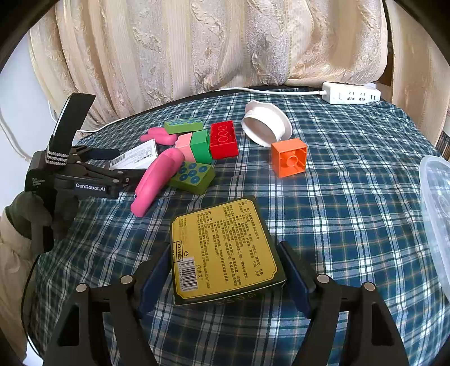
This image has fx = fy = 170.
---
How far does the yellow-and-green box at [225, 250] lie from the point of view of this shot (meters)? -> 0.098
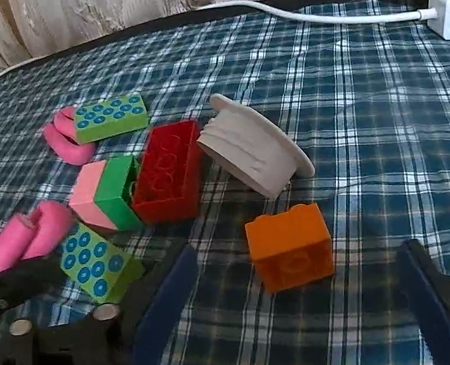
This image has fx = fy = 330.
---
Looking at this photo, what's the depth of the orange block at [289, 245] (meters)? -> 0.124
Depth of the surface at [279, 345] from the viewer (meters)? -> 0.128
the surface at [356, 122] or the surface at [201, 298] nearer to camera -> surface at [201, 298]
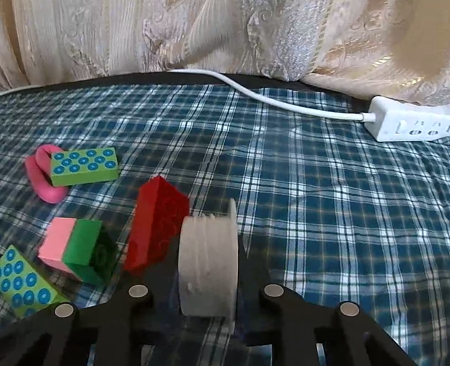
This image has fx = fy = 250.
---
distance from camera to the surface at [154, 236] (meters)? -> 0.134
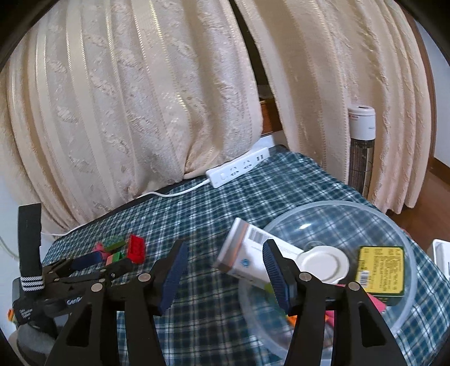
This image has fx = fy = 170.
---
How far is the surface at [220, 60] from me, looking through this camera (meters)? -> 0.286
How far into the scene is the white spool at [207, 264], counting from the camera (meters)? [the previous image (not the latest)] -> 0.091
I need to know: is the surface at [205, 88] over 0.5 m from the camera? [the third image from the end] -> No
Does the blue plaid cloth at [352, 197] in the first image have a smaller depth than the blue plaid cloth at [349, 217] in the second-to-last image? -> Yes
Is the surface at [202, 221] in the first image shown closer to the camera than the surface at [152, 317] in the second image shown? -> No
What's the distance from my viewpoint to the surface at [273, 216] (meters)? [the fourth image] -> 0.296
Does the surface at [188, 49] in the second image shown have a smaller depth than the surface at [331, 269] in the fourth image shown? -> No
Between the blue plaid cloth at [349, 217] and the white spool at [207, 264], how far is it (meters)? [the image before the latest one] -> 0.132
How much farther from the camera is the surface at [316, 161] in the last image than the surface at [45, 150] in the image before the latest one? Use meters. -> 0.310
